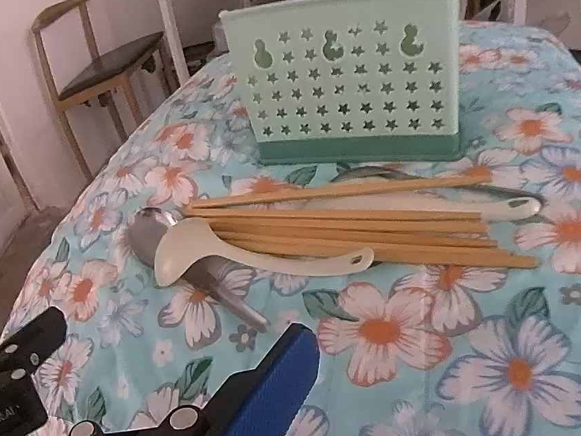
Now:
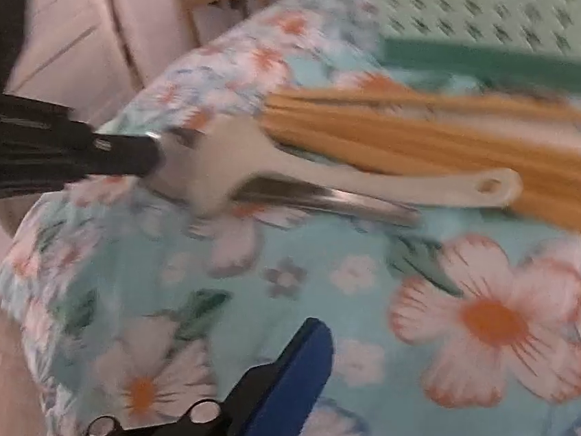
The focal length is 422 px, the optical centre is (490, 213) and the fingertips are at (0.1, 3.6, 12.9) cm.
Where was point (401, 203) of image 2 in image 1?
[305, 275]
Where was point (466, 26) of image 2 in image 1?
[319, 125]
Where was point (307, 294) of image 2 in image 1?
[260, 344]
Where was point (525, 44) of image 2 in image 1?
[364, 130]
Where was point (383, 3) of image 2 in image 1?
[253, 113]
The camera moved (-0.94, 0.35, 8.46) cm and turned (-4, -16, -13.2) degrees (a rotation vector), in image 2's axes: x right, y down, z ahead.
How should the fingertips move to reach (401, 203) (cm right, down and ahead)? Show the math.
Same point in image 1: (305, 275)
Lens distortion: too large to triangulate
Depth by eye: about 16.3 cm
Right of the camera = (x - centre x) * depth / focal length = (401 - 490) * 16.3 / 422 = -3.4 cm
Down from the camera = (y - centre y) * depth / focal length = (203 - 213) * 16.3 / 422 = -0.4 cm
From the fingertips = (right, down, depth) - fingertips = (-3.4, -0.4, 16.3) - (0.1, 3.6, 12.9) = (-3.5, -4.0, 3.4) cm
Would closing now pinch that exact spot? no
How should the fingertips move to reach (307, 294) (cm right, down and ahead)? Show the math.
Same point in image 1: (260, 344)
Lens distortion: too large to triangulate
Depth by eye: about 12.9 cm
Right of the camera: about -6.1 cm
Down from the camera: about 2.7 cm
From the fingertips = (right, down, depth) - fingertips = (-6.1, 2.7, 12.9) - (0.1, 3.6, 12.9) = (-6.2, -0.9, 0.0) cm
Would closing now pinch that exact spot? no
